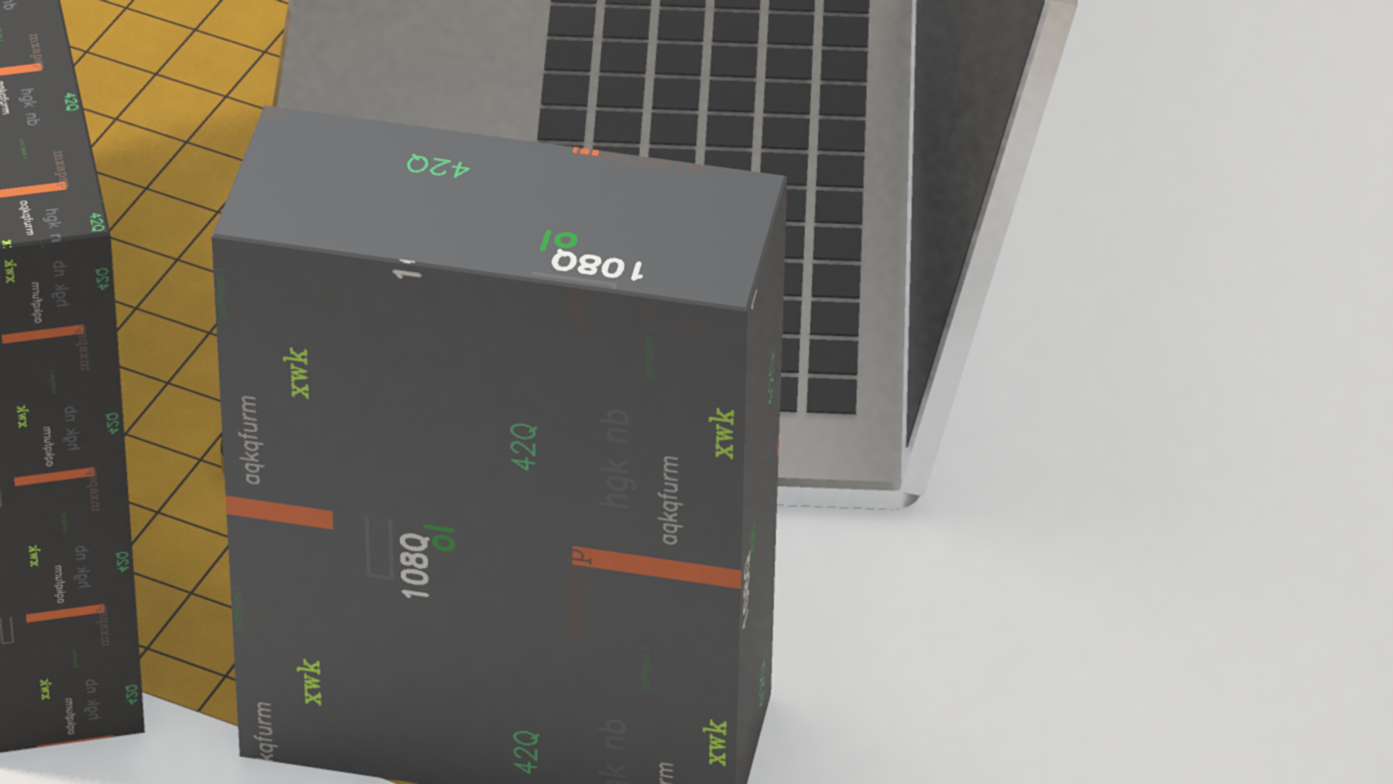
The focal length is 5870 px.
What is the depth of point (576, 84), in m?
2.009
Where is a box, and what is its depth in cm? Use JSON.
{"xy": [498, 455], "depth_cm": 167.9}
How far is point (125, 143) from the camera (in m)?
2.003
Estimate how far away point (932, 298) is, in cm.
186.1
